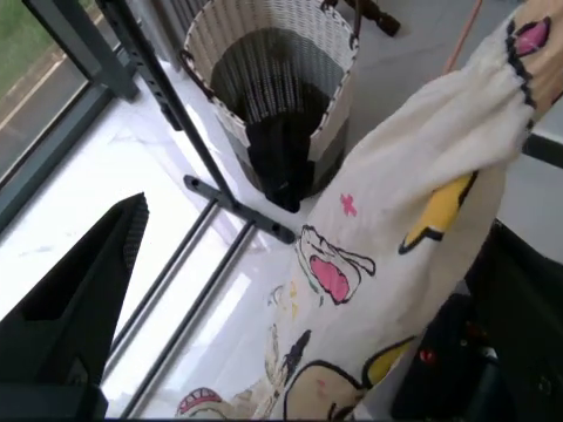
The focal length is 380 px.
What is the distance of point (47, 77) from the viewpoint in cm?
125.7

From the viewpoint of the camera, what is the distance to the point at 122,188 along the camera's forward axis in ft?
4.133

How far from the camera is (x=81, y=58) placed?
1271 millimetres

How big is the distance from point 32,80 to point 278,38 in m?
0.832

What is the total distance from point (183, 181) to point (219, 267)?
0.327 metres

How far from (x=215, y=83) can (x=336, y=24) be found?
34.3 centimetres

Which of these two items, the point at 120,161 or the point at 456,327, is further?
the point at 120,161

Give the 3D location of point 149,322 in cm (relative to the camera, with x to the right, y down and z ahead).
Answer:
(-38.1, 32.4, 107.4)

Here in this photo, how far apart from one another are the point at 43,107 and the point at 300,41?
36.32 inches

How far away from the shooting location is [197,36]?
88.6 cm

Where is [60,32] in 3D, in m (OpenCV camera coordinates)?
(-0.706, -0.571, 1.174)

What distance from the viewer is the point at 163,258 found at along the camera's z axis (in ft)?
3.767

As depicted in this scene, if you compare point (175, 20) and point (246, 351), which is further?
point (175, 20)

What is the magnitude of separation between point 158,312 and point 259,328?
301 mm

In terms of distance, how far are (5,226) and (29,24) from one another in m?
0.668

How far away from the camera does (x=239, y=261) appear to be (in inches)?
43.95

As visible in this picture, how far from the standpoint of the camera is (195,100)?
1.375 m

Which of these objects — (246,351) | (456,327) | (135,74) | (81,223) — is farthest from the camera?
(135,74)

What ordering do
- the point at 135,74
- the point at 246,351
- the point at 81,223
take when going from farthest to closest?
the point at 135,74, the point at 81,223, the point at 246,351

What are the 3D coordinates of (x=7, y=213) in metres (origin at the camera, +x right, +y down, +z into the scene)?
(-0.927, 0.010, 1.232)

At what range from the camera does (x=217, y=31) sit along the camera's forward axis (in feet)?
3.156

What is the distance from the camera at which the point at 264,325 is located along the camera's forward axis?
103.1 centimetres

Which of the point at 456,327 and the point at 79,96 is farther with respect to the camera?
the point at 79,96
